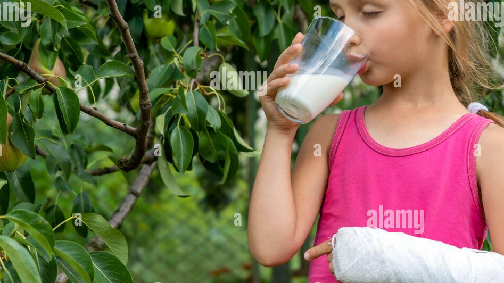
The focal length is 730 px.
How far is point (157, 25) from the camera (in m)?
1.557
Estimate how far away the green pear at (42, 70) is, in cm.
124.4
